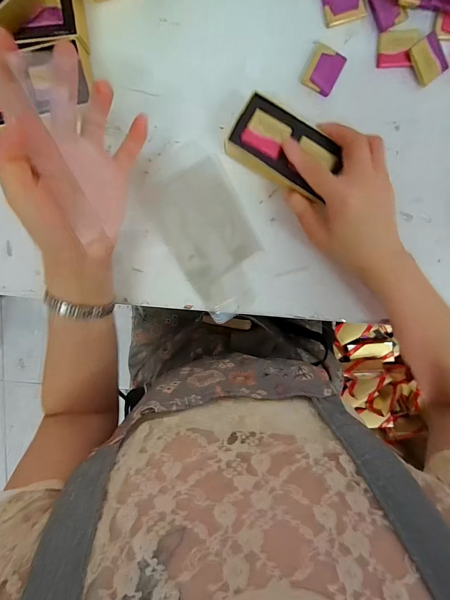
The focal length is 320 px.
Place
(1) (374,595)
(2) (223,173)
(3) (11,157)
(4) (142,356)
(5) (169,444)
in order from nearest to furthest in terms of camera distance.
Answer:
(1) (374,595) < (3) (11,157) < (5) (169,444) < (2) (223,173) < (4) (142,356)

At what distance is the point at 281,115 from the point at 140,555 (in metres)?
0.348

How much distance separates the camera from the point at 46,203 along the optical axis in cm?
22.2

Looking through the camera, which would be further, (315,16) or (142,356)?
(142,356)

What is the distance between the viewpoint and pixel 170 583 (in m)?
0.155

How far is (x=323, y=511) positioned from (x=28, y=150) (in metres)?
0.294

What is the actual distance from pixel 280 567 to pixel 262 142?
31.6 cm

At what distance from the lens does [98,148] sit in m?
0.259

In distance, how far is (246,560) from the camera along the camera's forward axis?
162 mm

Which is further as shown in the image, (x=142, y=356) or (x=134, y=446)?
(x=142, y=356)

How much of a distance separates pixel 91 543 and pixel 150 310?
41.3 centimetres

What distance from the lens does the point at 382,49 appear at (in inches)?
12.49

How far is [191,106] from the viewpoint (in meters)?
0.328

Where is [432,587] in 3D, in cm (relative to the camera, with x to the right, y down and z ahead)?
(10.6, 14.7, 16.2)

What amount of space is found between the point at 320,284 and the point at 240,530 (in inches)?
9.94

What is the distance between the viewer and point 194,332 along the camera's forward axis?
48.2cm

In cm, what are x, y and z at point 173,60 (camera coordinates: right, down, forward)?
(-5.2, -24.4, 32.1)

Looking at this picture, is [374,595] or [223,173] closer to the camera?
[374,595]

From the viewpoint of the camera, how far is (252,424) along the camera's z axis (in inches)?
9.81

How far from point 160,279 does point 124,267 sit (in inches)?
1.59

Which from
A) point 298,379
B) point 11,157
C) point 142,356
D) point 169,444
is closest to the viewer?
point 11,157

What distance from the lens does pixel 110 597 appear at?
156 mm

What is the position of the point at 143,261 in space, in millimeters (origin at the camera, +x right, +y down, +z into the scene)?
(-91, -43, 352)
